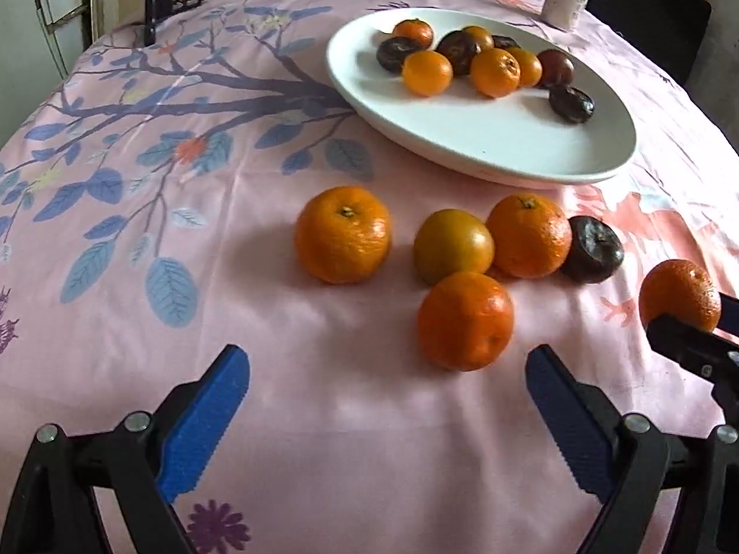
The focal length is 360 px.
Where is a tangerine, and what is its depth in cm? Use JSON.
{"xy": [344, 229], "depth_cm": 15.1}
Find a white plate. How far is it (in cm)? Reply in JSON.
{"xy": [515, 141], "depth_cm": 23.9}
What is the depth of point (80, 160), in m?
0.207
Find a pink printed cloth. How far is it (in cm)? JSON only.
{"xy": [374, 493], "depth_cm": 11.6}
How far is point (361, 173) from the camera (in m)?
0.212
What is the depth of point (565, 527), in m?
0.105
